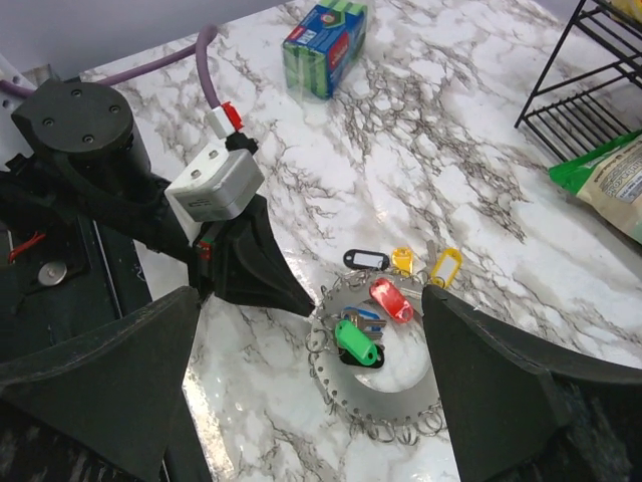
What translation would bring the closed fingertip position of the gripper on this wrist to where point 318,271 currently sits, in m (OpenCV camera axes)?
(0.001, 0.010, 0.266)

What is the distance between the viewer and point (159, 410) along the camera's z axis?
11.3 cm

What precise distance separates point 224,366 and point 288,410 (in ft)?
0.24

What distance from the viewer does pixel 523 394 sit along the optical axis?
0.243 ft

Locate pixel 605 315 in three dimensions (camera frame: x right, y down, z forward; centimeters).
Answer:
(27.5, 7.1, 38.0)

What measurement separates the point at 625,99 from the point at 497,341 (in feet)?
1.98

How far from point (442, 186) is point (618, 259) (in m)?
0.20

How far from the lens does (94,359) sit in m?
0.08

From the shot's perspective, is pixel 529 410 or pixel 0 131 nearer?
pixel 529 410

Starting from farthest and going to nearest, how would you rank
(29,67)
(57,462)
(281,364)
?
(29,67) > (281,364) > (57,462)

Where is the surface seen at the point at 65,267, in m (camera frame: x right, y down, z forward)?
(-0.279, 0.026, 0.421)

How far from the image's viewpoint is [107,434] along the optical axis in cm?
8.7

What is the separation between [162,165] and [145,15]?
11.45 inches

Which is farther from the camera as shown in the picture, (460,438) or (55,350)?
(460,438)

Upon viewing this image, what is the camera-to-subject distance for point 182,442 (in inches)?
13.41

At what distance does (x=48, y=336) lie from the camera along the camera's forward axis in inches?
15.33

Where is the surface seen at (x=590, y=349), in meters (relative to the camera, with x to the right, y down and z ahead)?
(0.250, 0.100, 0.365)

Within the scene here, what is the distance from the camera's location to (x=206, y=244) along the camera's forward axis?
0.884ft

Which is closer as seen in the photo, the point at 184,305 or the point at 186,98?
the point at 184,305

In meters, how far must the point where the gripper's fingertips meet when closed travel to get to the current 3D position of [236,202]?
0.11

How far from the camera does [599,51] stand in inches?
22.54

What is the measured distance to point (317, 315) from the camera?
0.38 meters

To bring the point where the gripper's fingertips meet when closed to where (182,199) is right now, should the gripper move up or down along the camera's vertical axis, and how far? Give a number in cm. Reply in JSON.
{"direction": "up", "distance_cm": 4.6}

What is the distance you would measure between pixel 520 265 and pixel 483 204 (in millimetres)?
82

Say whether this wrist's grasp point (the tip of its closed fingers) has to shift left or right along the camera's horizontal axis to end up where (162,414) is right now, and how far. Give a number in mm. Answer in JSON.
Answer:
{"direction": "left", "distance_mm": 41}

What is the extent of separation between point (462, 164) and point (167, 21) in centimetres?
51.9

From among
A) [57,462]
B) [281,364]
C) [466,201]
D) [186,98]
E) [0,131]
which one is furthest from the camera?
[186,98]
